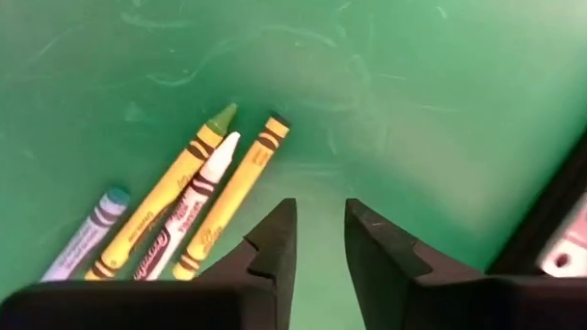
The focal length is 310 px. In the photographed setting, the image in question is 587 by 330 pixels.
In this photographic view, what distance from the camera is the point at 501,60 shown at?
0.478 ft

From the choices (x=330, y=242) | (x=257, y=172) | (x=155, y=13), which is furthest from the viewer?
(x=330, y=242)

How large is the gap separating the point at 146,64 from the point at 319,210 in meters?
0.093

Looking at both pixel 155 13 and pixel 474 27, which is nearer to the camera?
pixel 155 13

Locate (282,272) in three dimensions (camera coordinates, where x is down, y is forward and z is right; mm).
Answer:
(23, 68, -2)

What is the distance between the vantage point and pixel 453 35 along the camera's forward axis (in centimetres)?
13.6

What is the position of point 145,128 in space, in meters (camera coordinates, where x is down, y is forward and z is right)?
(-0.013, 0.117, -0.055)

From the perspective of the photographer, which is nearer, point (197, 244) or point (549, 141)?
point (197, 244)

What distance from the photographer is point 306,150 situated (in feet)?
0.445

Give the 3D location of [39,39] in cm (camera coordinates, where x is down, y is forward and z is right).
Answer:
(-4.1, 10.1, -8.2)

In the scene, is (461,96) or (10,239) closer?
(10,239)

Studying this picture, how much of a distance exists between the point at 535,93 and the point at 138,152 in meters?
0.189

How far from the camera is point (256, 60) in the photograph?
119 mm

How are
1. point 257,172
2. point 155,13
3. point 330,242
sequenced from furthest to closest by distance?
point 330,242
point 257,172
point 155,13

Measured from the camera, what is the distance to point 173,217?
12.4cm

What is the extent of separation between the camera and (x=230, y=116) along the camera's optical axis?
122 mm

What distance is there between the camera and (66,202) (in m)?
0.118

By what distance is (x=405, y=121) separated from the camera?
143 mm

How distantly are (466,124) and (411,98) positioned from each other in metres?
0.035

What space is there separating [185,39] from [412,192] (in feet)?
0.402

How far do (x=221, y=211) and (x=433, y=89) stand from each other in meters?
0.108

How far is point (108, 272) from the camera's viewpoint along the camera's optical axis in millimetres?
125
